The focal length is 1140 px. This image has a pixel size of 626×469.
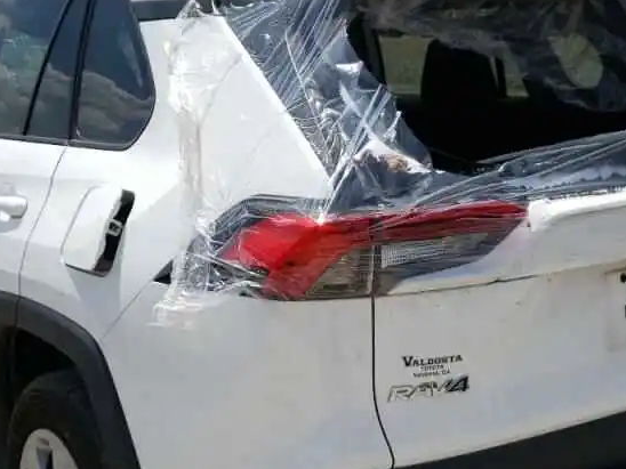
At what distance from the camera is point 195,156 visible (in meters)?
2.42

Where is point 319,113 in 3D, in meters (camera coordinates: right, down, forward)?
(0.01, -0.24, 2.30)

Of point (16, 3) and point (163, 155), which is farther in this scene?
point (16, 3)

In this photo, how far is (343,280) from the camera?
2.16 metres

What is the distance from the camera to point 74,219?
9.02 feet

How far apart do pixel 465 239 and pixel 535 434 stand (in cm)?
45

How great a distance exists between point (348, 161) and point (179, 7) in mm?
702

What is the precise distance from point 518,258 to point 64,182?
1211 millimetres

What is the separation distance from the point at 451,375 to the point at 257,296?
42 centimetres

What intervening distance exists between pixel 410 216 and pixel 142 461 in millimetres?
827

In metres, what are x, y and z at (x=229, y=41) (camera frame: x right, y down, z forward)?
(-0.18, -0.41, 2.48)

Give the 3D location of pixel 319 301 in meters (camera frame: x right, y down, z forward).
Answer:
(0.01, 0.13, 2.16)

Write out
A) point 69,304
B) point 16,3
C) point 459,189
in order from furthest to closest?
point 16,3, point 69,304, point 459,189

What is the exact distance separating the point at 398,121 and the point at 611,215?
0.48 m

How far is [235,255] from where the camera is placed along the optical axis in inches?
88.3

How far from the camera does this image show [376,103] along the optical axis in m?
2.33

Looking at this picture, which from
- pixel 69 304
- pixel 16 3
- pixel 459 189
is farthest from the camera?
pixel 16 3

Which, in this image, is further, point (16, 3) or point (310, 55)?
point (16, 3)

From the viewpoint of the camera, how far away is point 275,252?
2175 millimetres

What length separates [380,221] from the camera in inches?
84.6

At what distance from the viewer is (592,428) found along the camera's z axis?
241 centimetres

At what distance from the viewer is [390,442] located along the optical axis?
2.19 meters

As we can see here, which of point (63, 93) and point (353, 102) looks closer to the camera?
point (353, 102)
